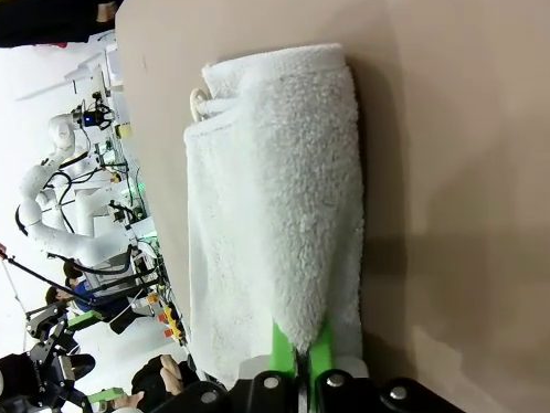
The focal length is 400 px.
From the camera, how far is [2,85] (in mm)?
3787

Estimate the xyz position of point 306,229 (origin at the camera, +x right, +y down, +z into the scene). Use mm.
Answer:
(10, 7, 123)

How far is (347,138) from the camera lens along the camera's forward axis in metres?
0.121

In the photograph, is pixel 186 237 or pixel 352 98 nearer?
pixel 352 98

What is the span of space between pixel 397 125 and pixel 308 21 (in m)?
0.057

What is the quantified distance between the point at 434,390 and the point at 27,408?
0.469 m

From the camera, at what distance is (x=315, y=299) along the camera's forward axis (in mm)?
124

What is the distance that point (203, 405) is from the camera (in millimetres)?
91

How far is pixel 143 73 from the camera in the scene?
46.2cm

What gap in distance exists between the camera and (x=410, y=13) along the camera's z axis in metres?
0.098

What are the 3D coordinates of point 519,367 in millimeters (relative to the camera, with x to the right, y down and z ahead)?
(71, 46, 94)

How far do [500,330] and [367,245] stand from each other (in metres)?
0.061

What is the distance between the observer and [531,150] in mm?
79

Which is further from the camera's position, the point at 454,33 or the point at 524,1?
the point at 454,33

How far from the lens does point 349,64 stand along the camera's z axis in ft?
0.416

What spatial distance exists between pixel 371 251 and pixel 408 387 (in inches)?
2.38

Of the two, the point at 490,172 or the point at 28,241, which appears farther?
the point at 28,241

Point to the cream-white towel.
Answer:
(277, 207)
